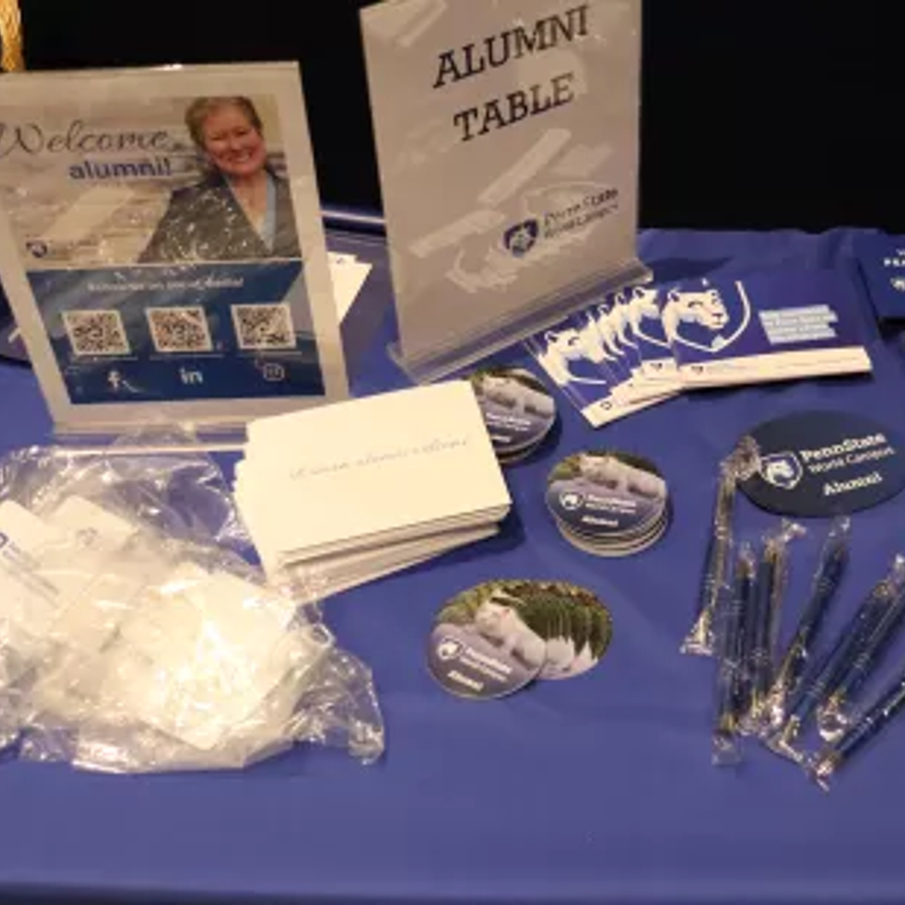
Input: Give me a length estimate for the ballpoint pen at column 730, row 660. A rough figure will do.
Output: Approximately 0.13 m.
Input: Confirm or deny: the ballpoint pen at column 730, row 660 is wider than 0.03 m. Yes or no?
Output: No.
